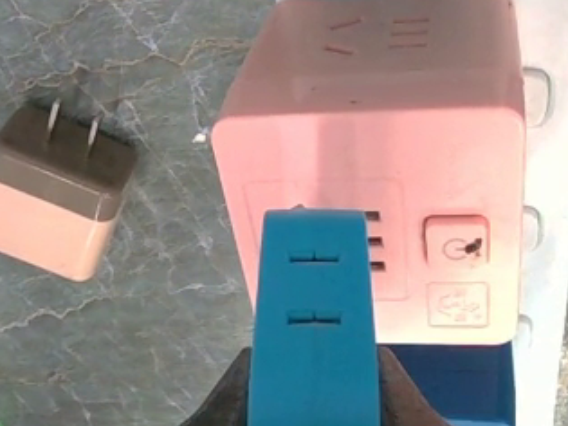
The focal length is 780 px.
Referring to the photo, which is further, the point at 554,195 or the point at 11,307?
the point at 11,307

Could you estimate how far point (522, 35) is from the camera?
7.40 inches

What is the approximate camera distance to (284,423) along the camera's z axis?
0.324ft

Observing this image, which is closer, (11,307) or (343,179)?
(343,179)

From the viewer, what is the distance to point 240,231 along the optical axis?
16.3 cm

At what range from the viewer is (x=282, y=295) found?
0.371 feet

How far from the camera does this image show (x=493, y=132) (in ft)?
0.455

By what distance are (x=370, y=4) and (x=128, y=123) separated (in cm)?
10.4

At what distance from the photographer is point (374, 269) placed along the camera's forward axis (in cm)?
16.1

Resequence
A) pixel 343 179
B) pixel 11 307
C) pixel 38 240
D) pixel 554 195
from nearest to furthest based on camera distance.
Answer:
pixel 343 179 → pixel 554 195 → pixel 38 240 → pixel 11 307

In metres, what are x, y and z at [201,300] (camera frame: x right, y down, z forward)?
(-0.031, 0.034, 0.299)

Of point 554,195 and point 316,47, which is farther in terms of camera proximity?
point 554,195

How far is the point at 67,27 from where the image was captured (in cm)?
24.1

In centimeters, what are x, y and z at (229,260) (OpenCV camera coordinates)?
(-1.9, 1.8, 28.5)

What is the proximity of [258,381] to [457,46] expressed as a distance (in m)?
0.087

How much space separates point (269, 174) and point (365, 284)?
4.4cm

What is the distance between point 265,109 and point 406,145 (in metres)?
0.027

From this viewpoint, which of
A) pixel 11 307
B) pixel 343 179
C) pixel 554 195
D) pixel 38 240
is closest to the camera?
pixel 343 179

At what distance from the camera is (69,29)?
24.1cm

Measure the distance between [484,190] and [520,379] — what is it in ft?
0.432

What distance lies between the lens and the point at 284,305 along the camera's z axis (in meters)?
0.111

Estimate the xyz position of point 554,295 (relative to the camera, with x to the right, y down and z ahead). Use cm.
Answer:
(8.4, 2.5, 23.5)

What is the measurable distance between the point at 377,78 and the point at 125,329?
197 mm
